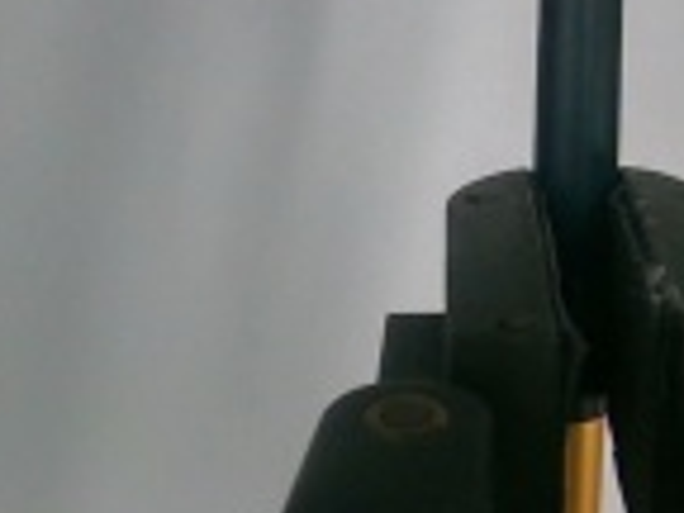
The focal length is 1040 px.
Straight-line distance, pixel (358,425) to pixel (140,292)? I need it in inches.
6.6 inches.
Need depth of pixel (16,116) from the camera. I need it in inches.
9.1 inches.
Give me the depth of pixel (140,292). I need it in inches.
9.4 inches.
Which has the lower depth value, pixel (87,325) or pixel (358,425)?
Pixel (358,425).
Work out how far pixel (87,325) is from pixel (254,420). I need it in inches.
1.7 inches.
